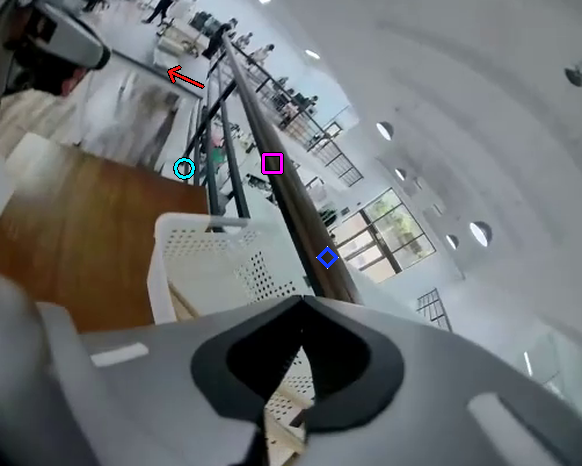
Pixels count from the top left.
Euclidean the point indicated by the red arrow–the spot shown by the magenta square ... 106.4 centimeters
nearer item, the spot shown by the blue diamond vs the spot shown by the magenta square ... The spot shown by the blue diamond
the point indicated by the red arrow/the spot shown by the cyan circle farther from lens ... The spot shown by the cyan circle
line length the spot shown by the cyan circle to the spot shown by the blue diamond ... 137.6 centimeters
